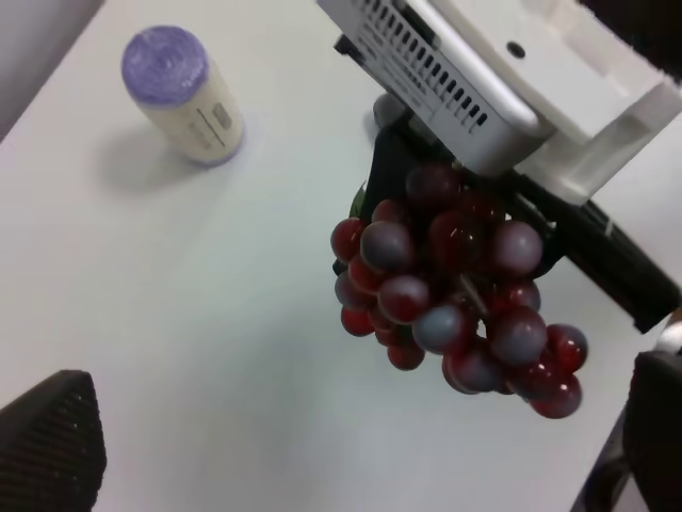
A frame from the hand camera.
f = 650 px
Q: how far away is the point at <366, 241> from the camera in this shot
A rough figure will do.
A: 246 mm
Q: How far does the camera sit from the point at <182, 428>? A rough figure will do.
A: 515 mm
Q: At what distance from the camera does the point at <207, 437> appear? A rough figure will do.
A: 512 mm
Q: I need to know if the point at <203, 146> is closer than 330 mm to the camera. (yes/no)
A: no
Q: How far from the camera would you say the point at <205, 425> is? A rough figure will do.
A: 514 mm
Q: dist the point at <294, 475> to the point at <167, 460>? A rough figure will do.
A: 100 mm
